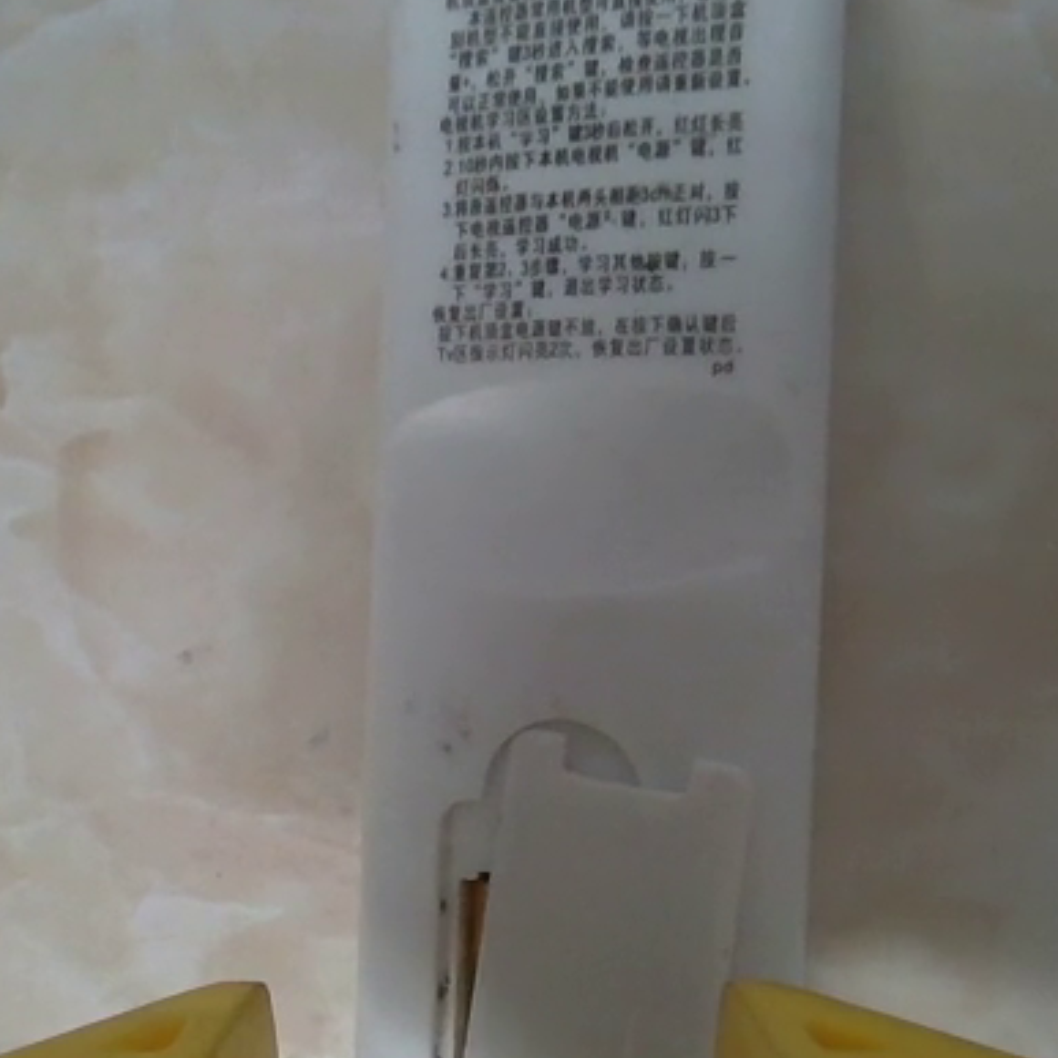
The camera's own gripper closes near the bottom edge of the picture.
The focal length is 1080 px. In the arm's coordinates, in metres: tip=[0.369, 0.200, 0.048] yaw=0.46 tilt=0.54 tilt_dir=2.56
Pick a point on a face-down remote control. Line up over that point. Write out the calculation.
Face-down remote control: at (600, 373)
Where the gripper would land: (541, 980)
Error right in the picture ≈ 0.006 m
Error up in the picture ≈ 0.061 m
Picture right, in the arm's axes = (cos(yaw), sin(yaw)) = (cos(0.46), sin(0.46)) = (0.896, 0.444)
Picture up, in the arm's axes = (-sin(yaw), cos(yaw)) = (-0.444, 0.896)
Move = error right * picture right + error up * picture up = 0.006 * (0.896, 0.444) + 0.061 * (-0.444, 0.896) = (-0.022, 0.057) m
Goal = tip + move = (0.369, 0.200) + (-0.022, 0.057) = (0.347, 0.257) m
Distance to move = sqrt((-0.022)^2 + 0.057^2) = 0.061 m
Lined up already (within 0.02 m)? 0.061 >= 0.02, so no
